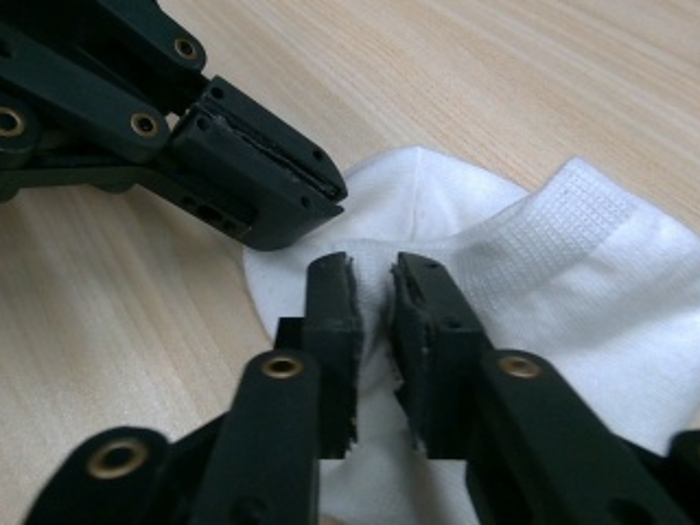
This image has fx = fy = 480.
In this photo, of the surface at (287, 200) and the surface at (38, 298), the one closer to the camera is the surface at (287, 200).
The actual distance between the surface at (134, 281) and the surface at (49, 195) is close to 0.04 m.
The segment joining the surface at (486, 348) and the surface at (38, 298) has a length of 0.12 m.
